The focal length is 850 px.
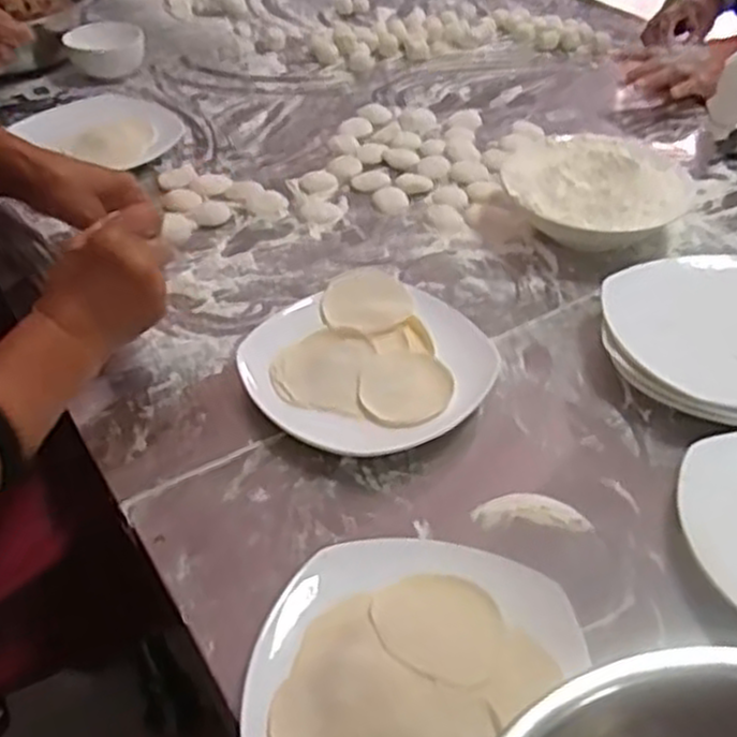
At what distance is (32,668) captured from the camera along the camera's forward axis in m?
0.645

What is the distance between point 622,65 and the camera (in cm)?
102.9

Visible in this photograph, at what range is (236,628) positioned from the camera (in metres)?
0.491

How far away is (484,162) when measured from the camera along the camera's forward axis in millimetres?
899

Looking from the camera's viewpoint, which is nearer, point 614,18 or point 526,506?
point 526,506

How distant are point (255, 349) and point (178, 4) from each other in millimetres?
869

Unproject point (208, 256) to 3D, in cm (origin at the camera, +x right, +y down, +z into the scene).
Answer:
(-14.7, -10.3, 78.2)

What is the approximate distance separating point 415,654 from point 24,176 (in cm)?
52.9

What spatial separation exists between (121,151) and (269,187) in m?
0.170

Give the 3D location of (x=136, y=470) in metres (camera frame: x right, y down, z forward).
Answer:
(-0.161, 0.071, 0.589)

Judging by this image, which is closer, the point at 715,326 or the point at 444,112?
the point at 715,326

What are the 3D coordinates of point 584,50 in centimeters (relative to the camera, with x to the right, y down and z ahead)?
(29.1, -42.9, 114.2)

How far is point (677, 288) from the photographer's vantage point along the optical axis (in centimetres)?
68.5

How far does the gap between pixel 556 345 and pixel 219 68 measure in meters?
0.659

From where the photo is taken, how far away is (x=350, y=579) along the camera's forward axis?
501mm

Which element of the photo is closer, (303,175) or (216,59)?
(303,175)

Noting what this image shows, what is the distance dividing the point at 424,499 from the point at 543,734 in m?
0.212

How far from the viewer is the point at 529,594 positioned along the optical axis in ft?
1.640

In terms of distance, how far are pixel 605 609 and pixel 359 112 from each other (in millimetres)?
672

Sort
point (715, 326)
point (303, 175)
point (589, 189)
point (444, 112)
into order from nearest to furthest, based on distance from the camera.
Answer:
point (715, 326), point (589, 189), point (303, 175), point (444, 112)

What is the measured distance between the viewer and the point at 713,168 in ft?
2.918

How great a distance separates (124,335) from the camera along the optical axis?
61.5 cm

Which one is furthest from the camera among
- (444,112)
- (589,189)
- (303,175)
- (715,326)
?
(444,112)
